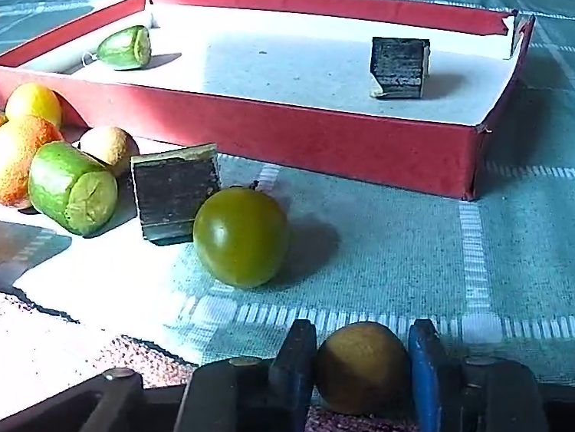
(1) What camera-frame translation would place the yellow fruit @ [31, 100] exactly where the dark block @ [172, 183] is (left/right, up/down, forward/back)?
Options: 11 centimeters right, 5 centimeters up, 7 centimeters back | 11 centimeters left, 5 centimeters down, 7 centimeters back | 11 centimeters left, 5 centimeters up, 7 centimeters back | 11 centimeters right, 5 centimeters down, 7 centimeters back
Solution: 11 centimeters right, 5 centimeters down, 7 centimeters back
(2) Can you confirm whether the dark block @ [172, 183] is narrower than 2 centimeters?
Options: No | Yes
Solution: No
